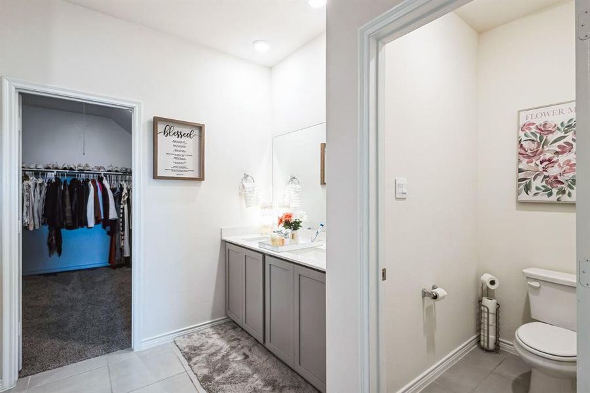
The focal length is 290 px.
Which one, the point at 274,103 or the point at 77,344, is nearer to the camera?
the point at 77,344

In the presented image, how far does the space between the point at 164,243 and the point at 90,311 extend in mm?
1546

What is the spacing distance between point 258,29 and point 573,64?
2370 millimetres

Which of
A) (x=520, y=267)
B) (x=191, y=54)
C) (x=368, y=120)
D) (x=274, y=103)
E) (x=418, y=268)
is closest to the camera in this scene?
(x=368, y=120)

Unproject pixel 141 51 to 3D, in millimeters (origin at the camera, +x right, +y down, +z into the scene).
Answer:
(-1318, -1242, 2520)

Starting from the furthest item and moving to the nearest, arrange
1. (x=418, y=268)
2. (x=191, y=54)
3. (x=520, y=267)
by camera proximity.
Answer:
(x=191, y=54)
(x=520, y=267)
(x=418, y=268)

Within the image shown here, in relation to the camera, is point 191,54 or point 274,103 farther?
point 274,103

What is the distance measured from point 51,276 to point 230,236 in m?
3.57

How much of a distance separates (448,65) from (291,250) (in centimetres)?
182

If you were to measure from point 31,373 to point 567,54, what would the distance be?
438 cm

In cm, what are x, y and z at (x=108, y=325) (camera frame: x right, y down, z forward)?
(-184, 128, 290)

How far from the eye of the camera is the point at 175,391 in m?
1.95

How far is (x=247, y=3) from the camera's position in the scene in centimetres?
223

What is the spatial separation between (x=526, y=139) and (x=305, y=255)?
1.89m

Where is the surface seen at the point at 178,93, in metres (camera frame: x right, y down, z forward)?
(-1.07, -0.95, 2.70)

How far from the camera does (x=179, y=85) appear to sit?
2.71 metres

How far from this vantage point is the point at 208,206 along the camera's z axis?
2.89 m

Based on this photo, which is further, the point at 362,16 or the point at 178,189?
the point at 178,189

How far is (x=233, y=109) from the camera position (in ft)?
10.0

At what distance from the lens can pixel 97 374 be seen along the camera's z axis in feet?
6.96

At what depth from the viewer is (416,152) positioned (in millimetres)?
1845

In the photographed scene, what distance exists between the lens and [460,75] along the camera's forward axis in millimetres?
2281

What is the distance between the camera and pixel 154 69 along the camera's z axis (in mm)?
2578
